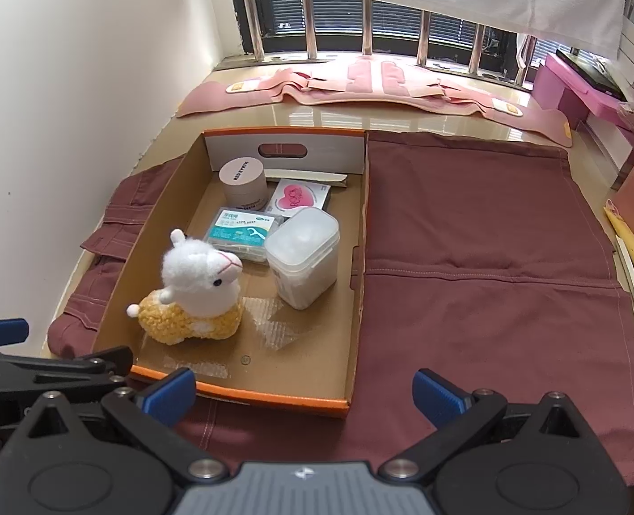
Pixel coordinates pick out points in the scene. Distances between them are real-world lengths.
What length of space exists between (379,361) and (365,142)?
0.849 feet

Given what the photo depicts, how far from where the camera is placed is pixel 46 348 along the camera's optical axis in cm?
32.0

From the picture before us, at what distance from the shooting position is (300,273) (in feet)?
0.906

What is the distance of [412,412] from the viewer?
10.47 inches

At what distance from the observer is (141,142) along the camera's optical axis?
528mm

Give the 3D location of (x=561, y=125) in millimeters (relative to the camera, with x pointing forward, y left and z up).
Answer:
(531, -522, 300)

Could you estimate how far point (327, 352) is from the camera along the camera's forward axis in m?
0.303

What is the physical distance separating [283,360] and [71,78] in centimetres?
47.3

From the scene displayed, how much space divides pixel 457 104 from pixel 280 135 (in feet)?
1.268

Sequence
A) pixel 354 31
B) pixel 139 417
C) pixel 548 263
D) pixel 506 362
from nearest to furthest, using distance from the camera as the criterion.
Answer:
pixel 139 417 → pixel 506 362 → pixel 548 263 → pixel 354 31

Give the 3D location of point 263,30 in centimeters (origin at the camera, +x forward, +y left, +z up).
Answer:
(73.6, 13.4, 61.5)

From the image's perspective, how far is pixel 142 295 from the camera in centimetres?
31.3

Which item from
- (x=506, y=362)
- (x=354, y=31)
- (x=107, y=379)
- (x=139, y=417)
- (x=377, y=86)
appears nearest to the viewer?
(x=139, y=417)

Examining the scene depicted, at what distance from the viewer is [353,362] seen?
0.792 feet

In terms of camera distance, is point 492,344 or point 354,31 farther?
point 354,31

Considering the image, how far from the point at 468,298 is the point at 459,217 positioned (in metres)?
0.118

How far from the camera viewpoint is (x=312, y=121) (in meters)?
0.542

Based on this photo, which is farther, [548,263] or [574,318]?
[548,263]

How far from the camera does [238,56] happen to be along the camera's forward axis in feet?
2.555

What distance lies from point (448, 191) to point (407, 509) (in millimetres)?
437

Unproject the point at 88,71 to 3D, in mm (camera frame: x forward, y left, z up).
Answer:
(351, 331, 291)

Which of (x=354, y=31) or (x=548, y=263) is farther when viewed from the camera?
(x=354, y=31)

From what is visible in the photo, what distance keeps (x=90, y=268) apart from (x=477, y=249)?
505 millimetres
